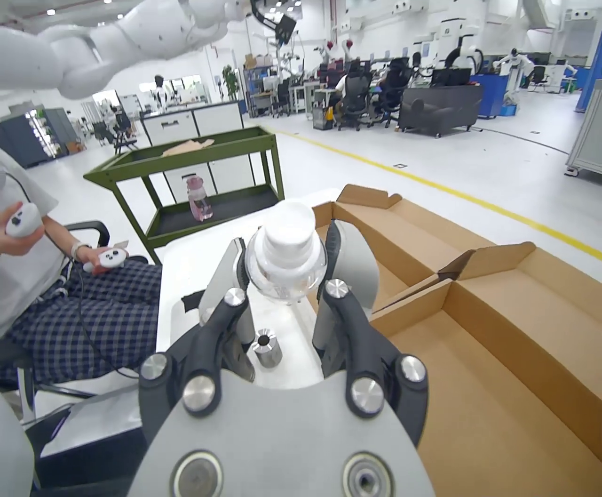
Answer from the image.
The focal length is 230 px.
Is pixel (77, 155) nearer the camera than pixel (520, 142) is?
no
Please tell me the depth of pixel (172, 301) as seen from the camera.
The camera's distance to pixel (172, 301) comes out to 48 cm.
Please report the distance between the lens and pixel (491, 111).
The distance from the camera to pixel (491, 111) is 328 cm.
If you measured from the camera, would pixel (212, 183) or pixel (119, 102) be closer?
Between pixel (119, 102) and pixel (212, 183), the nearer to the camera turns out to be pixel (212, 183).
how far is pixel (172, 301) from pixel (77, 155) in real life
From pixel (77, 155) to pixel (172, 301) it is 707 cm.
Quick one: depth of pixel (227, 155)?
The depth at pixel (227, 155) is 85 cm.
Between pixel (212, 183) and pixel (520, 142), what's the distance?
Straight-line distance, pixel (212, 183) to pixel (520, 142): 360 cm.
